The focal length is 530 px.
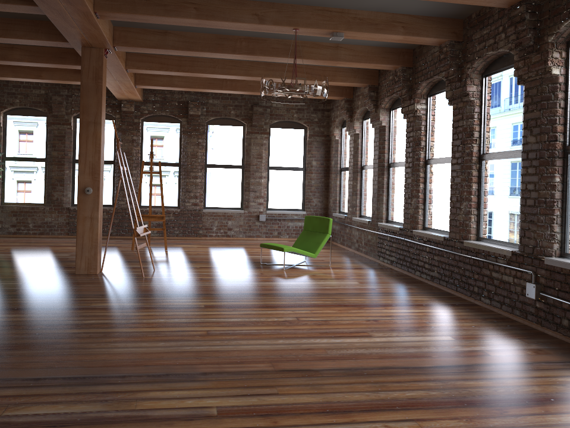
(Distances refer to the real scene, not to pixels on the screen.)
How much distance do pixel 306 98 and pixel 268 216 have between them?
6199mm

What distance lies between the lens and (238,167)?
40.8 feet

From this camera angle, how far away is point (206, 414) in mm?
2981

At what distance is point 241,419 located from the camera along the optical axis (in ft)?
9.61

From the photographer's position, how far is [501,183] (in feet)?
19.6

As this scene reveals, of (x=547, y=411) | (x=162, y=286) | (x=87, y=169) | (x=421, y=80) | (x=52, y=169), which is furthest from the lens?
(x=52, y=169)

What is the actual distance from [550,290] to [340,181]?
7.48 m

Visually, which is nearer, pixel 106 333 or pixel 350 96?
pixel 106 333

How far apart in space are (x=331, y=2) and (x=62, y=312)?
4.37 meters

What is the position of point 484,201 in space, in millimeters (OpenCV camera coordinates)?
(2374, -151, 6308)

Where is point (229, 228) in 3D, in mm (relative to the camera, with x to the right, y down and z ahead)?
(-1293, 331, 12326)

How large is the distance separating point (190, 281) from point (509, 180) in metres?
4.05

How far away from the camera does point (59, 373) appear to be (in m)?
3.52

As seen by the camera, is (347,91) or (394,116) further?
(347,91)

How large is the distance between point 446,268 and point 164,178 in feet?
24.1

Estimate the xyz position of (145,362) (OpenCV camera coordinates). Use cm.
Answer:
(-99, 105, 378)

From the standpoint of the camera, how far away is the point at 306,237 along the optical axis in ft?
28.9

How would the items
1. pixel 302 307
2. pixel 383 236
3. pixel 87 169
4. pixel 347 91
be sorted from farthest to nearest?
pixel 347 91
pixel 383 236
pixel 87 169
pixel 302 307

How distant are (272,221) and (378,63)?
18.4ft

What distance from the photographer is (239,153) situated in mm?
12441

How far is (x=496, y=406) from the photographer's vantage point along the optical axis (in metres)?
3.22

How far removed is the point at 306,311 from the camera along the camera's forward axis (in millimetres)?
5496

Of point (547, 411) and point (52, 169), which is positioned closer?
point (547, 411)
